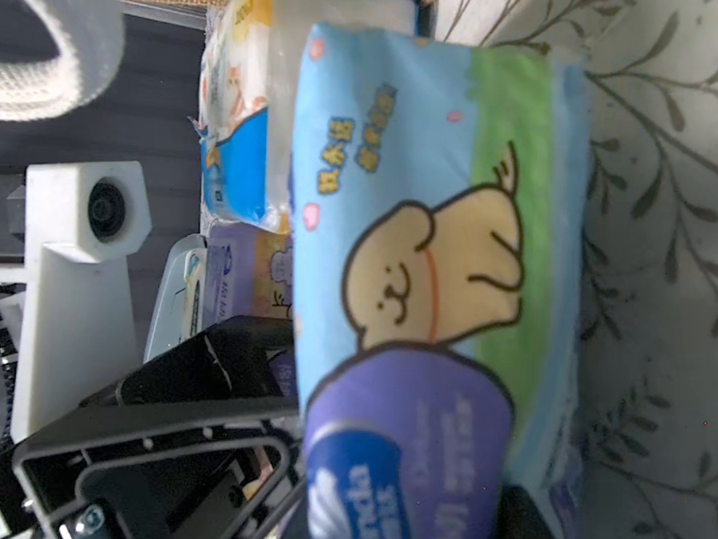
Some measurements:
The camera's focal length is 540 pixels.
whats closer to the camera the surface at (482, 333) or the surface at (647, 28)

the surface at (482, 333)

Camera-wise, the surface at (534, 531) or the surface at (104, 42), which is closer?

the surface at (534, 531)

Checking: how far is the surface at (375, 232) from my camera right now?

7.5 centimeters

